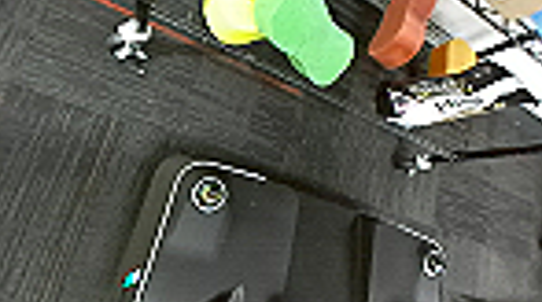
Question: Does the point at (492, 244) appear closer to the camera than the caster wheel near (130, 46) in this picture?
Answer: nope

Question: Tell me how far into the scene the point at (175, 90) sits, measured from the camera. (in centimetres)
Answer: ~80.7 cm

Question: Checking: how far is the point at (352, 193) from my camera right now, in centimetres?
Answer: ~101.0 cm

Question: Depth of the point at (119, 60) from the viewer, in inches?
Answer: ~28.9 in

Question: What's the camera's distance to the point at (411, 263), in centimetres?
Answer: ~71.0 cm

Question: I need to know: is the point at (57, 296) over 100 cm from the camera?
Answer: nope

